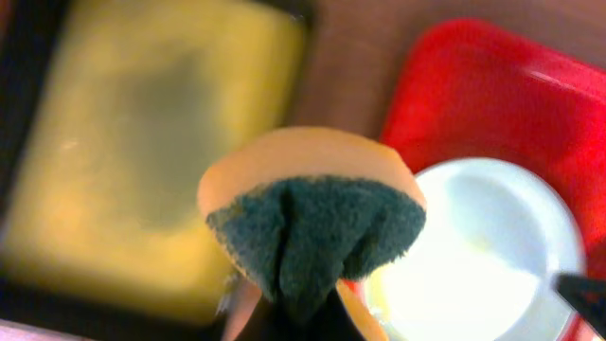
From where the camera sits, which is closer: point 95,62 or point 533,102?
point 95,62

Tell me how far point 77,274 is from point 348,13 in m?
0.29

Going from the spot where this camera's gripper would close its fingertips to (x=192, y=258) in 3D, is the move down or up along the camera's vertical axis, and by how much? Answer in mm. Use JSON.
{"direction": "down", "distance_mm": 34}

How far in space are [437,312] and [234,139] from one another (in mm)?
225

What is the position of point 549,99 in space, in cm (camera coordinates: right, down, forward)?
(21.7, -6.3, 26.9)

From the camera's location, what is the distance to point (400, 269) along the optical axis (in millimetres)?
258

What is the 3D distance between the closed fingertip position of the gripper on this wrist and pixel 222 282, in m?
0.17

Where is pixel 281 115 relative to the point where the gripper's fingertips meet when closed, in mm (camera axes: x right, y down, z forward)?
(-17, -78, 149)

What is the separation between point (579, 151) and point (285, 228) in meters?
0.33

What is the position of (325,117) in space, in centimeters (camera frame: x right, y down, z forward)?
(1.7, -4.3, 25.0)

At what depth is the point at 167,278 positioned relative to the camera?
0.24 meters

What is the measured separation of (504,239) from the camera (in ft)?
0.87

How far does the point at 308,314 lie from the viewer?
63mm

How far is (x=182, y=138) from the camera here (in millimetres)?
237

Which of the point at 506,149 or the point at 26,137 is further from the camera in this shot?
the point at 506,149

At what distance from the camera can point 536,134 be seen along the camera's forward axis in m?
0.27

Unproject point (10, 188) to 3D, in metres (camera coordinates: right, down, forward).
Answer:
(-0.213, 0.013, 0.221)

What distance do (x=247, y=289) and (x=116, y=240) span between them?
108 mm

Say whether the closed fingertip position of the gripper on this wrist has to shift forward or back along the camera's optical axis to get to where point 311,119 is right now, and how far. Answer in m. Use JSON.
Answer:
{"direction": "forward", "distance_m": 0.153}

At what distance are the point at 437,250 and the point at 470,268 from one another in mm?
34

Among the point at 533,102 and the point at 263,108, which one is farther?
the point at 533,102

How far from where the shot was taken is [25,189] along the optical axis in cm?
22.5

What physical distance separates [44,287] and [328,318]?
266mm

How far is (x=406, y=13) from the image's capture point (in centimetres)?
25.6

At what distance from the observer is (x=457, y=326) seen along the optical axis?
0.27m
